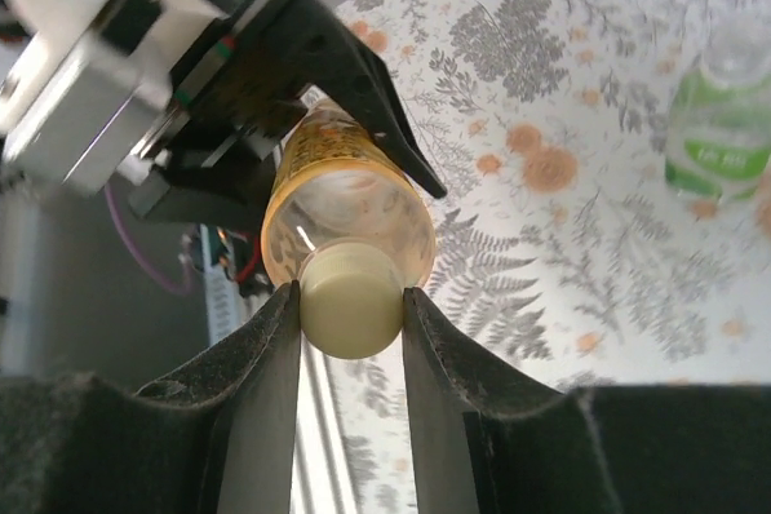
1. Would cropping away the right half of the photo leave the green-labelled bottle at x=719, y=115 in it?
No.
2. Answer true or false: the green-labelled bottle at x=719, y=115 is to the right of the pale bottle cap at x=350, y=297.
True.
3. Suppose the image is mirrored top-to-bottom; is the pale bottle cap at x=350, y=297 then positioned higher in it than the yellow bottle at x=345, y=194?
Yes.
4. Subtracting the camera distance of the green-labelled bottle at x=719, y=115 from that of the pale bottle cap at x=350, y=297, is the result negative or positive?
Negative.
